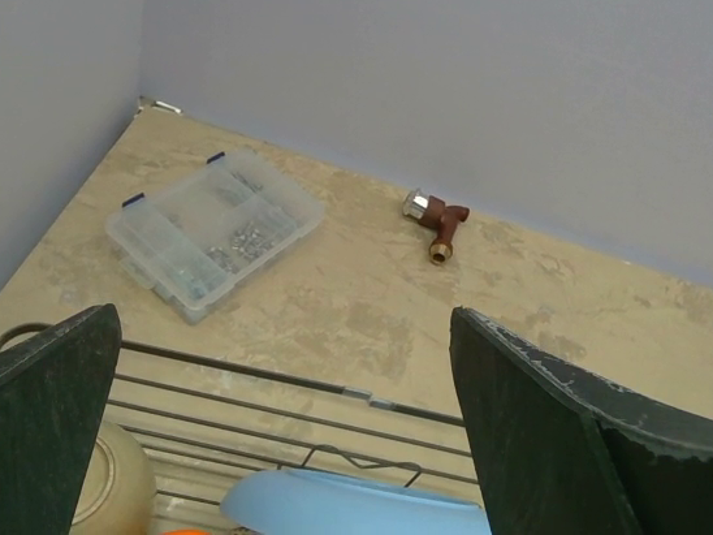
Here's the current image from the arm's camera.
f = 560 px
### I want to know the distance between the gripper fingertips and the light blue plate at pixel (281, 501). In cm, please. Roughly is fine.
19 cm.

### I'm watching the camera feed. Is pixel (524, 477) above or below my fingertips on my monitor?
Below.

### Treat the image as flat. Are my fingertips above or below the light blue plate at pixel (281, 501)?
Above.

